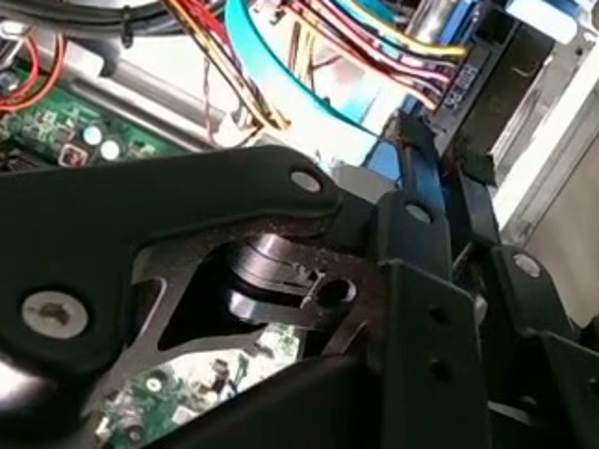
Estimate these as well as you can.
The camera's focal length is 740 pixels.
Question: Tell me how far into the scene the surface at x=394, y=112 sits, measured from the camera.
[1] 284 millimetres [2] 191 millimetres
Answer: [2] 191 millimetres

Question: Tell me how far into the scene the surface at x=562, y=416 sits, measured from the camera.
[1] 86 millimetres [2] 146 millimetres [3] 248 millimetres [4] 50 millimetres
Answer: [1] 86 millimetres

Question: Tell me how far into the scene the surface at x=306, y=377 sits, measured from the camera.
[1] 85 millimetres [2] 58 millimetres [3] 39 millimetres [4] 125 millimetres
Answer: [1] 85 millimetres

